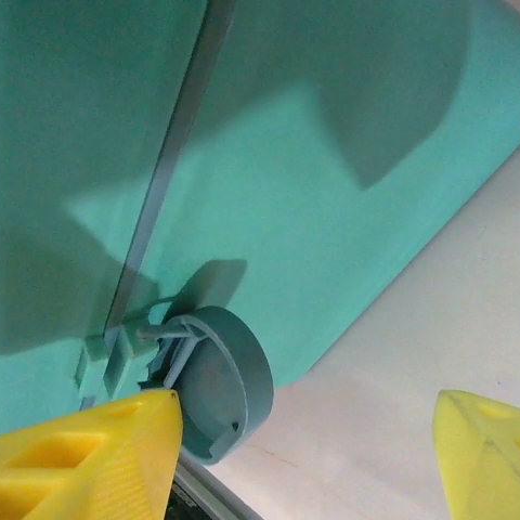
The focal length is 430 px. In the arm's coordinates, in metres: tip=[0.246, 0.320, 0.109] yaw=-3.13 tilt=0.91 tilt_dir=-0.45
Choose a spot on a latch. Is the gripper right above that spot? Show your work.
Latch: at (212, 378)
Spot straight below the gripper: (504, 333)
Error right in the image ≈ -0.025 m
Error up in the image ≈ 0.002 m
Image right, in the arm's axes = (cos(yaw), sin(yaw)) = (cos(-3.13), sin(-3.13)) = (-1.000, -0.012)
Image up, in the arm's axes = (-sin(yaw), cos(yaw)) = (0.012, -1.000)
Move = error right × image right + error up × image up = -0.025 × (-1.000, -0.012) + 0.002 × (0.012, -1.000) = (0.025, -0.002) m
Target = tip + move = (0.246, 0.320) + (0.025, -0.002) = (0.271, 0.318) m
Length of the move = √(0.025² + (-0.002)²) = 0.025 m
Lined up (within 0.02 m)? 0.025 ≥ 0.02, so no
